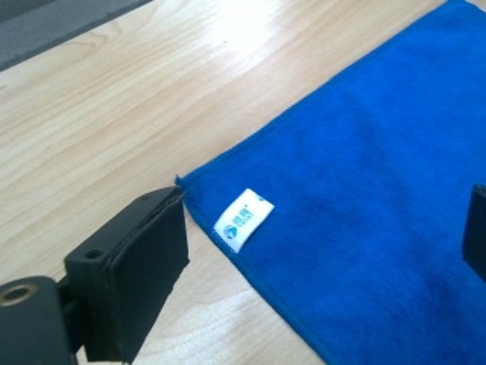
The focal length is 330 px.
A ruler laid along the small white tag would read about 0.033 metres.
